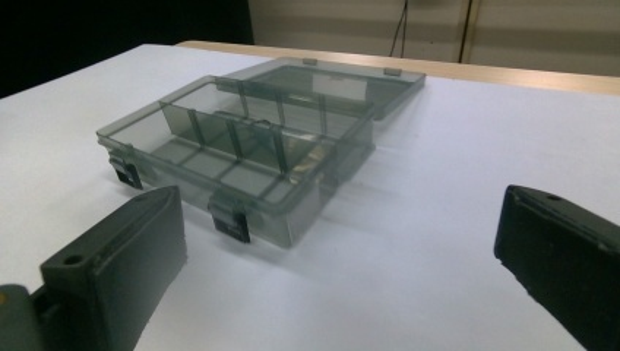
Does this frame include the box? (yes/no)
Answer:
yes
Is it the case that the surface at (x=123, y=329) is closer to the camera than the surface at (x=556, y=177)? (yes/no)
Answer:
yes
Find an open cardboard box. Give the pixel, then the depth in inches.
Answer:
no open cardboard box visible
